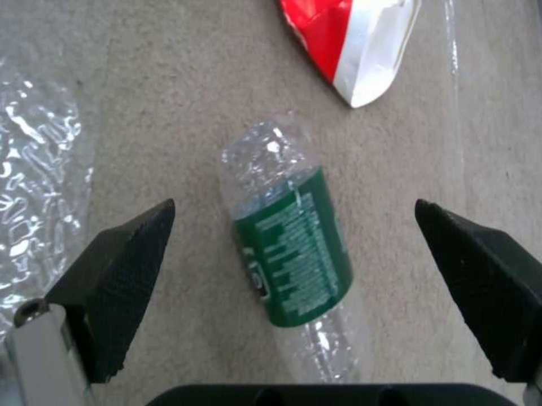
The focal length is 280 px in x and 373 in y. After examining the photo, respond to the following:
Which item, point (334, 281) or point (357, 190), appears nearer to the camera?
point (334, 281)

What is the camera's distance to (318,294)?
0.156 meters

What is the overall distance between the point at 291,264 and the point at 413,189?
7.73 inches

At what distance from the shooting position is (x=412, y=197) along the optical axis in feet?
0.935

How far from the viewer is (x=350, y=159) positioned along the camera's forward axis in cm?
25.1

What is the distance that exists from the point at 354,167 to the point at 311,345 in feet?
0.453

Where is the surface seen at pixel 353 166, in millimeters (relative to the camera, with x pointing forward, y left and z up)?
(252, -75, 26)

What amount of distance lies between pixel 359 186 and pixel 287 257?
0.418ft

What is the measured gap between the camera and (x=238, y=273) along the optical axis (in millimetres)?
191

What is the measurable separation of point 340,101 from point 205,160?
137 mm

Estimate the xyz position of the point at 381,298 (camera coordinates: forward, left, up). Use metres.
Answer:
(0.251, -0.102, -0.065)

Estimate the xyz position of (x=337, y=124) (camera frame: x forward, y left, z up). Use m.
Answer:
(0.248, -0.060, 0.054)

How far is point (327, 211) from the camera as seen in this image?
0.530ft

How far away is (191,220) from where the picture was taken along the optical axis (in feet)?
0.586

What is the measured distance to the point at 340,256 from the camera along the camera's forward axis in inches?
6.49

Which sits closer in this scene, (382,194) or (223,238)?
(223,238)

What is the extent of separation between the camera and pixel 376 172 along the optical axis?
265mm

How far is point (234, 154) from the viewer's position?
0.157 metres

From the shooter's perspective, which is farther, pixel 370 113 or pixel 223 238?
pixel 370 113

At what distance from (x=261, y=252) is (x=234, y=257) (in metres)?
0.039

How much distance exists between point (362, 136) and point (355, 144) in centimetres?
1.2
